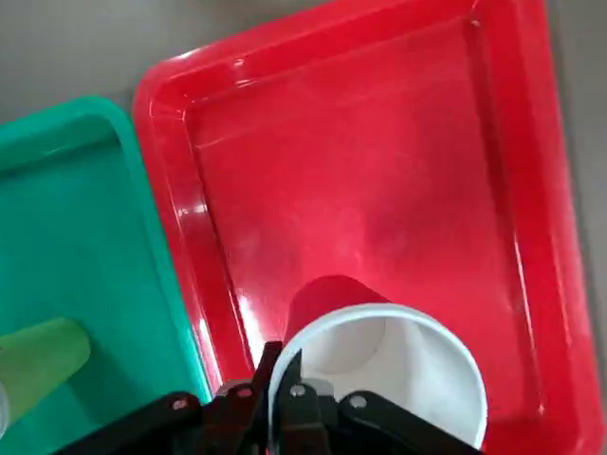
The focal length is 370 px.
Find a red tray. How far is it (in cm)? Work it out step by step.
Location: (374, 141)
Edges: (176, 268), (573, 212)
Size in pixels = √((573 - 176)² + (268 - 212)²) = 401 px
Physical size ≈ 25.7 cm
Depth = focal length · physical size / size in pixels = 370 · 25.7 / 401 = 23.7 cm
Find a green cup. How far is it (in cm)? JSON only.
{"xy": [43, 354], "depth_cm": 28.6}
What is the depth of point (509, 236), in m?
0.249
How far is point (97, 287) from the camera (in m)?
0.321
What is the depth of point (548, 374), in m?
0.253
